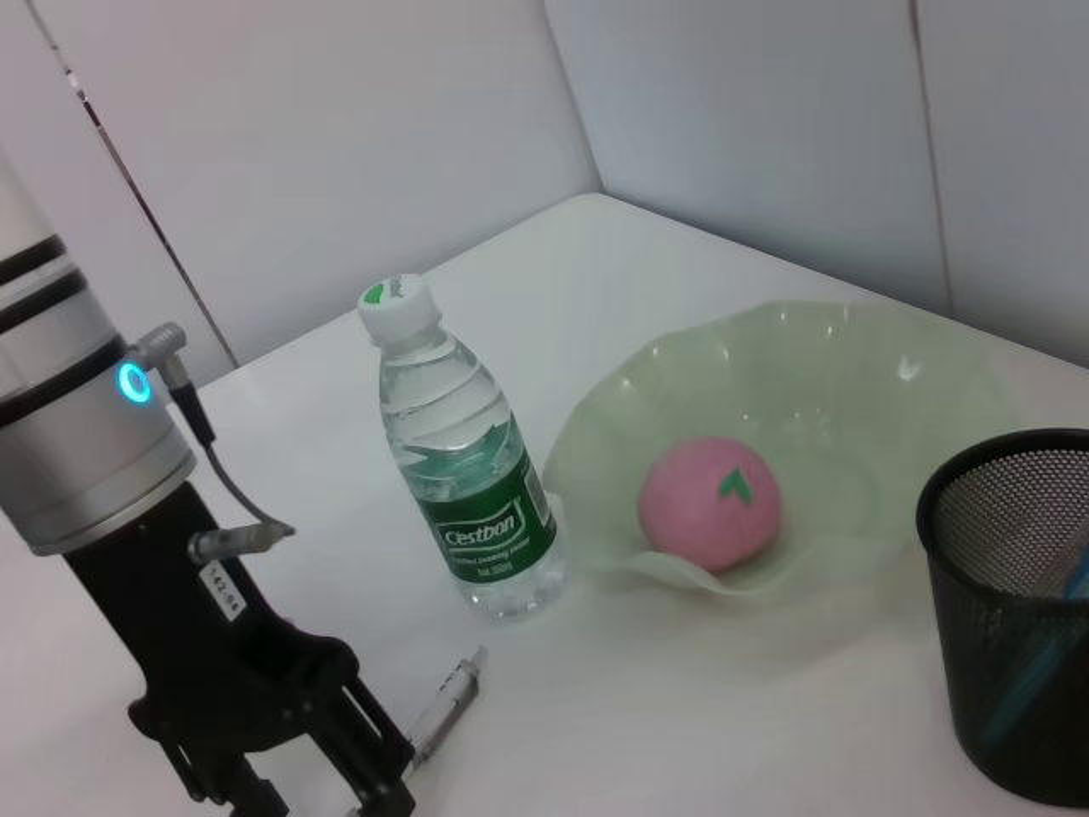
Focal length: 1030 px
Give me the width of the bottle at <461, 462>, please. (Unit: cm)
A gripper closing on the bottle at <461, 462> needs an opening of about 5.9 centimeters.

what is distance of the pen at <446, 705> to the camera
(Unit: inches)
The pen at <446, 705> sits 18.6 inches from the camera.

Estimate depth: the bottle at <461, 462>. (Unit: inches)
The bottle at <461, 462> is at a depth of 18.3 inches.

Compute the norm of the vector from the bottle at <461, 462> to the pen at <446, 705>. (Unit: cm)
distance from the bottle at <461, 462> to the pen at <446, 705> is roughly 11.2 centimeters

